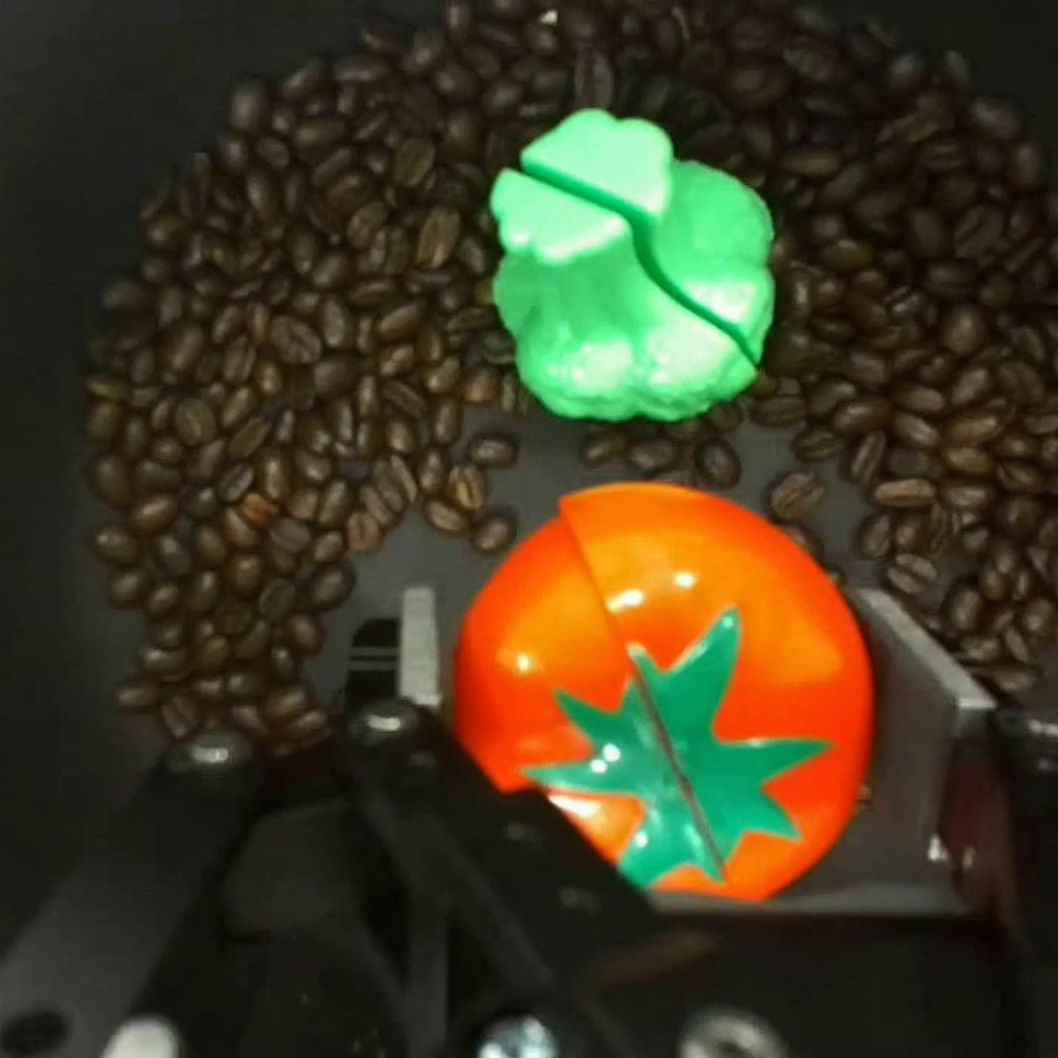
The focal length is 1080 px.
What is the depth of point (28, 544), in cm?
22.2
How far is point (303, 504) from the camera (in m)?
0.24
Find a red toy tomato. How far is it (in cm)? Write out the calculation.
Location: (661, 656)
Edges: (504, 561), (853, 811)
Apparent size = √((853 − 504)² + (811 − 561)²) = 429 px
Actual size ≈ 5.7 cm
Distance from the camera = focal length × actual size ÷ apparent size = 1080 × 5.7 ÷ 429 = 14.3 cm
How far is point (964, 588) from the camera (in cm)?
23.1
